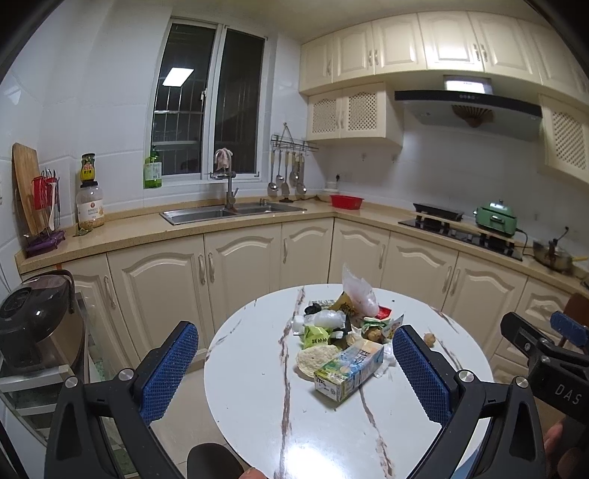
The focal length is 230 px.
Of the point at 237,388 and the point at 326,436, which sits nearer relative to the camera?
the point at 326,436

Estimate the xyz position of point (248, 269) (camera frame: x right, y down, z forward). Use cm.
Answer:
(-24.0, 15.6, 121.9)

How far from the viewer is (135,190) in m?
1.195

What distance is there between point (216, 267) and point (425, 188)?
61.30 inches

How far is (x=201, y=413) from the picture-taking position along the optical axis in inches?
35.51

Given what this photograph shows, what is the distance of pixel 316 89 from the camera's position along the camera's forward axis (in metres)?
1.739

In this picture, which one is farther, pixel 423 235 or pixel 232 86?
pixel 232 86

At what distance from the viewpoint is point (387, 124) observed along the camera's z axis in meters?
1.487

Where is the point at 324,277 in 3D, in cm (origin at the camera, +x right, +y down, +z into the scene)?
(21.4, 27.0, 167.5)

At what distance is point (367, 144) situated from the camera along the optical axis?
1.835m

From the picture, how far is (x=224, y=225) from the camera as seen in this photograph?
1.065 metres

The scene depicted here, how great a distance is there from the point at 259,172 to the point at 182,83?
96.2 centimetres

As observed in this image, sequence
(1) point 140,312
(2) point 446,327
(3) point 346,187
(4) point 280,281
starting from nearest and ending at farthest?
(2) point 446,327
(1) point 140,312
(4) point 280,281
(3) point 346,187

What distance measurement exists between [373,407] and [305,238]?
46.78 inches

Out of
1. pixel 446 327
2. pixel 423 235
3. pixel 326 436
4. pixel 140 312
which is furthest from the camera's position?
pixel 423 235

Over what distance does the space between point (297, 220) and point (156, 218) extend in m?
0.799

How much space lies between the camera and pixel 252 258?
1221 millimetres

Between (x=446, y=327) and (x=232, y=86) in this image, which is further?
(x=232, y=86)

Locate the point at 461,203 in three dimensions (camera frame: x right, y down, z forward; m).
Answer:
(1.203, -0.294, 1.416)

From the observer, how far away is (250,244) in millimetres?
1196

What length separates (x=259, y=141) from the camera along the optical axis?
5.947ft

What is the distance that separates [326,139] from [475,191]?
1.240 meters

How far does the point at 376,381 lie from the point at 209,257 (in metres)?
0.891
